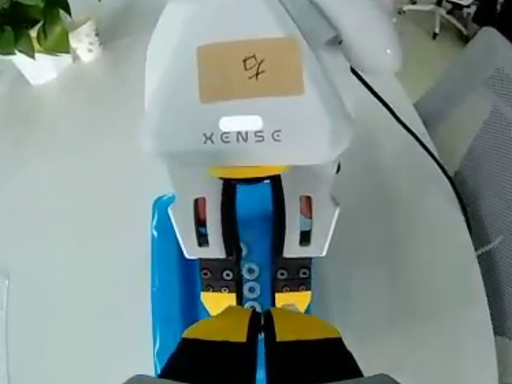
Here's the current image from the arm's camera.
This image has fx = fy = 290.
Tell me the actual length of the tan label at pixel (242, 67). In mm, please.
Roughly 25 mm at its longest.
